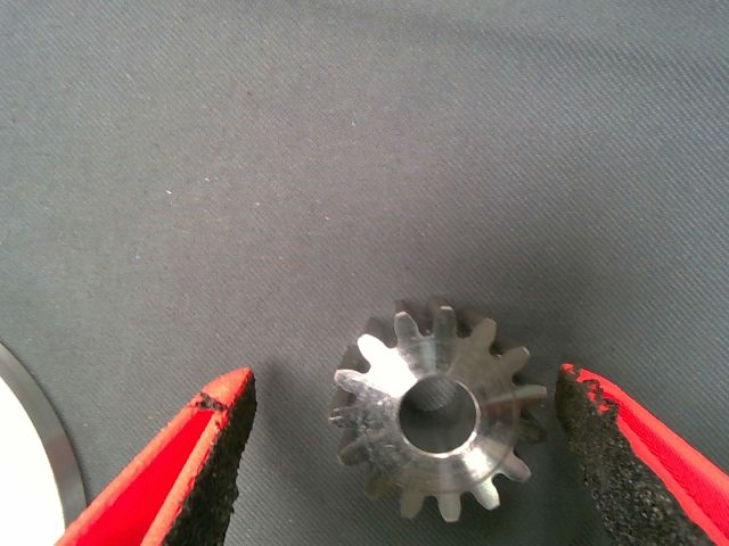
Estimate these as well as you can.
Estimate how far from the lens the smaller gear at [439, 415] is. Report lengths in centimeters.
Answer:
Roughly 10.0cm from the viewpoint.
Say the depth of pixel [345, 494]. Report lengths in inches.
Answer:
It's roughly 4.4in from the lens.
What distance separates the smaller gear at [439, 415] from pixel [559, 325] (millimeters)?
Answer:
roughly 37mm
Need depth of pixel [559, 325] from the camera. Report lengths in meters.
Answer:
0.107m.
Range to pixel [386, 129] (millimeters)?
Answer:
Its depth is about 107mm.
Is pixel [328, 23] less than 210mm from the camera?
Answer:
yes
